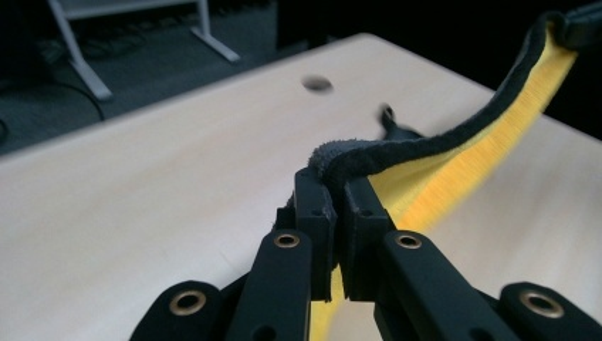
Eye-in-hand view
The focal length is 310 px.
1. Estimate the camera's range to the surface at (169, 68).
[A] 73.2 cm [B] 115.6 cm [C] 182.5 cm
C
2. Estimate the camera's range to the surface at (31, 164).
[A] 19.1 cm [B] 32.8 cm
B
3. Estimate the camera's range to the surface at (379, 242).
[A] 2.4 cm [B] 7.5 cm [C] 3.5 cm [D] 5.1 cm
B
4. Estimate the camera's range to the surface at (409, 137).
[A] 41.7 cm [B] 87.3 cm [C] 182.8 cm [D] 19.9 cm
A
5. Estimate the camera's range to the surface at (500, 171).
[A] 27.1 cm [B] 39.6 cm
B
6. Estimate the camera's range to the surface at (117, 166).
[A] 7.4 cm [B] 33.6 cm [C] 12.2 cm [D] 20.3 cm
B
